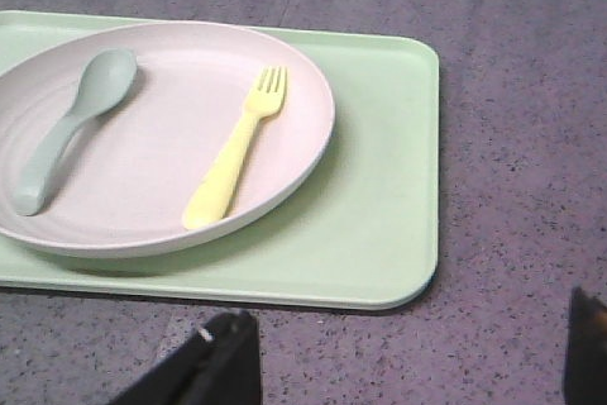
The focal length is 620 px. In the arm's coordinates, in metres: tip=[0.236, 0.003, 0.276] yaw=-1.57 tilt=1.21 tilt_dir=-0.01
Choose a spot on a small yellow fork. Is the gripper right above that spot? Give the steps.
Small yellow fork: pixel (238, 151)
Where the gripper would land: below the picture
Offset right in the picture ≈ -0.104 m
Offset up in the picture ≈ 0.245 m
Picture right, in the arm's axes = (cos(yaw), sin(yaw)) = (cos(-1.57), sin(-1.57)) = (0.001, -1.000)
Picture up, in the arm's axes = (-sin(yaw), cos(yaw)) = (1.000, 0.001)
Move = offset right × picture right + offset up × picture up = -0.104 × (0.001, -1.000) + 0.245 × (1.000, 0.001) = (0.245, 0.104) m
Goal = tip + move = (0.236, 0.003) + (0.245, 0.104) = (0.481, 0.107) m
Distance to move = √(0.245² + 0.104²) = 0.266 m
Lined up (within 0.02 m)? 0.266 ≥ 0.02, so no
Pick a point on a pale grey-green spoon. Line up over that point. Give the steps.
Pale grey-green spoon: pixel (71, 124)
Where the gripper would land: below the picture
Offset right in the picture ≈ -0.208 m
Offset up in the picture ≈ 0.255 m
Picture right, in the arm's axes = (cos(yaw), sin(yaw)) = (cos(-1.57), sin(-1.57)) = (0.001, -1.000)
Picture up, in the arm's axes = (-sin(yaw), cos(yaw)) = (1.000, 0.001)
Move = offset right × picture right + offset up × picture up = -0.208 × (0.001, -1.000) + 0.255 × (1.000, 0.001) = (0.255, 0.208) m
Goal = tip + move = (0.236, 0.003) + (0.255, 0.208) = (0.491, 0.211) m
Distance to move = √(0.255² + 0.208²) = 0.329 m
Lined up already (within 0.02 m)? 0.329 ≥ 0.02, so no
